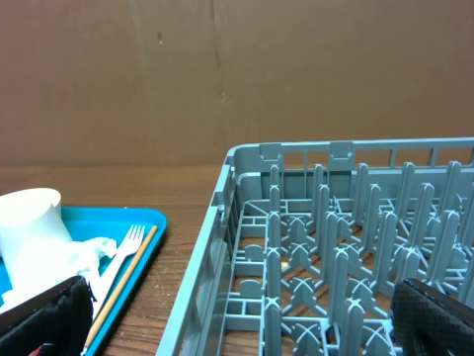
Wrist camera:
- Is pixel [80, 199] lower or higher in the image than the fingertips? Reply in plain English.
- Pixel [80, 199] is higher in the image.
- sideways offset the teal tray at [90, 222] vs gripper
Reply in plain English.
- Just about 9 inches left.
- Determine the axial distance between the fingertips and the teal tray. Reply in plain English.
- The teal tray is 13 inches ahead.
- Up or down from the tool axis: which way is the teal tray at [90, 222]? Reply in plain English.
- Move down.
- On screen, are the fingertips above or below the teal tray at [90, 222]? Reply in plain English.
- In the 2D image, the fingertips are below the teal tray at [90, 222].
